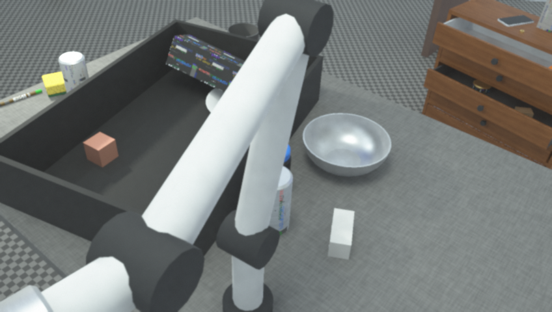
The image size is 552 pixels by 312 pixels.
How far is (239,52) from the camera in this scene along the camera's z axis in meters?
1.265

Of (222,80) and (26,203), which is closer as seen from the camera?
(26,203)

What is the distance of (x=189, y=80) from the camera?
1299 mm

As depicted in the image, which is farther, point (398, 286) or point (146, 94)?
point (146, 94)

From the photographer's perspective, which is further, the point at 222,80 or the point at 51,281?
the point at 51,281

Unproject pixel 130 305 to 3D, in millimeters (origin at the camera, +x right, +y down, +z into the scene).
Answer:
(-101, 104, 358)

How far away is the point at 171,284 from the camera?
36.2cm

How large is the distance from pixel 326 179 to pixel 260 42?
1.812 feet

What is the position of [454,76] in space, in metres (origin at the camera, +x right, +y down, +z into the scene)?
(0.884, -0.396, 2.563)

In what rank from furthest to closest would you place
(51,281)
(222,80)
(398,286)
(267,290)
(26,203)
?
(51,281), (222,80), (26,203), (398,286), (267,290)

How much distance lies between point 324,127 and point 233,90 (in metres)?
0.656

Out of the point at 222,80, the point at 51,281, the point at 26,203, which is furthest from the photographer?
the point at 51,281

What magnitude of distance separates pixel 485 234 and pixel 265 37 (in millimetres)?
626

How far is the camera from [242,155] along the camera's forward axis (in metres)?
0.454

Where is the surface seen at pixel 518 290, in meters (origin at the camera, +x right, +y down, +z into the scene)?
(0.397, 0.220, 0.845)

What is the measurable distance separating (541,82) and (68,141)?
176.1 cm

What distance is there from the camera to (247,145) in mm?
457

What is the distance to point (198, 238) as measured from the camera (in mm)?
829

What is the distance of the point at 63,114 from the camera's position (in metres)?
1.021

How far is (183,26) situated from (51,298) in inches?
41.17

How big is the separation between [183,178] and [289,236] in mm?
533

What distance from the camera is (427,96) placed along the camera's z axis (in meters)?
2.608

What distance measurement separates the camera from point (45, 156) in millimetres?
1009
